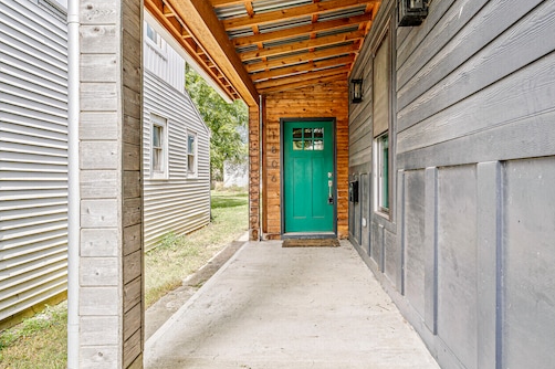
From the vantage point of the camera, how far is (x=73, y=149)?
4.99 feet

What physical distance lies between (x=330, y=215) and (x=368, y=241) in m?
1.96

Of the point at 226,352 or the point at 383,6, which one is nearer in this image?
the point at 226,352

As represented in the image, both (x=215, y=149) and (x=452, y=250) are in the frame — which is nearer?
(x=452, y=250)

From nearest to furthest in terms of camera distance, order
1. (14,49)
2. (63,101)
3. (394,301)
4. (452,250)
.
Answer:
(452,250)
(394,301)
(14,49)
(63,101)

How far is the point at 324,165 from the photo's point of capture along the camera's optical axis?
5703 millimetres

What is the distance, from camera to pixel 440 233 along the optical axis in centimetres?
180

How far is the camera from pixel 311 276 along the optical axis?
3489 mm

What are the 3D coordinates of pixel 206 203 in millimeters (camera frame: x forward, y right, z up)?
(8996, -1771, -492)

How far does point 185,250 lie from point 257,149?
2.06 m

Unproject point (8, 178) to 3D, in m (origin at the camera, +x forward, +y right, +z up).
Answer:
(3.15, -2.26, 0.05)

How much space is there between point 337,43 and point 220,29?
1690 millimetres

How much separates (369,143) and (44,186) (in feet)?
11.0

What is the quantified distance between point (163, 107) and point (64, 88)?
282cm

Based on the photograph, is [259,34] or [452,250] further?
[259,34]

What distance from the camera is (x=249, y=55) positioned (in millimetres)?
4203

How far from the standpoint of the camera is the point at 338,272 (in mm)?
3631

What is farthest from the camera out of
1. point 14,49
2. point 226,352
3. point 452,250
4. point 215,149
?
point 215,149

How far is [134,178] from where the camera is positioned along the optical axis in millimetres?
1607

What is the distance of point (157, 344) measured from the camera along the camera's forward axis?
85.0 inches

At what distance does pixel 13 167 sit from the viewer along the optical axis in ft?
10.6

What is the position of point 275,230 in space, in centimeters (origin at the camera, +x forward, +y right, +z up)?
(575, -1, -76)

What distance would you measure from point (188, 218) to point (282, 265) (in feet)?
14.1
